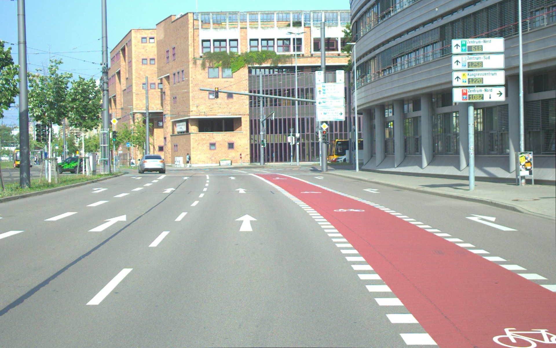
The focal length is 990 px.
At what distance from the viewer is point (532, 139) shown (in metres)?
37.3

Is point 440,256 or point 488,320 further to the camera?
point 440,256

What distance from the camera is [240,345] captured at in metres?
7.79

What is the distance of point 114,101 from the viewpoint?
66.7m

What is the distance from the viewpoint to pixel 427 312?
9406 mm

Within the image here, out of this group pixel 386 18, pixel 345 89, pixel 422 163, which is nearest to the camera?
pixel 422 163

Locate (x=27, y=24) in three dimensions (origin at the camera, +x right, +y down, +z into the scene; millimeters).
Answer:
(-9335, -5432, 37270)

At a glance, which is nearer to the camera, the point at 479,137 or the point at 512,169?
the point at 512,169

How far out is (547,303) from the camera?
1004 cm

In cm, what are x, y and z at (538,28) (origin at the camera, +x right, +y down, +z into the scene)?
(991, -533, 3748)

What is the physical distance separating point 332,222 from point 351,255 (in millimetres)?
6153

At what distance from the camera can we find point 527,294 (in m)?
10.6

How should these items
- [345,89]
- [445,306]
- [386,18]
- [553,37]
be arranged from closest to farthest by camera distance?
[445,306]
[553,37]
[386,18]
[345,89]

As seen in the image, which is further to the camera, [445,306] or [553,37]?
[553,37]

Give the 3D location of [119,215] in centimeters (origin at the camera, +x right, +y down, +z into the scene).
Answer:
(-357, 102, 2260)

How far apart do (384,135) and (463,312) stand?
2165 inches

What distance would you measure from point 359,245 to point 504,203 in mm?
12278

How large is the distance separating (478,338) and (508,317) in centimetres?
114

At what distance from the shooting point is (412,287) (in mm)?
11108

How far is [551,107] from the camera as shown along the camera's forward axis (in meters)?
39.2

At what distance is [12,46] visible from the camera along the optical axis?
3355 cm

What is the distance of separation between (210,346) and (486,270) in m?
5.77

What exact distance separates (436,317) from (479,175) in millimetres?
36686
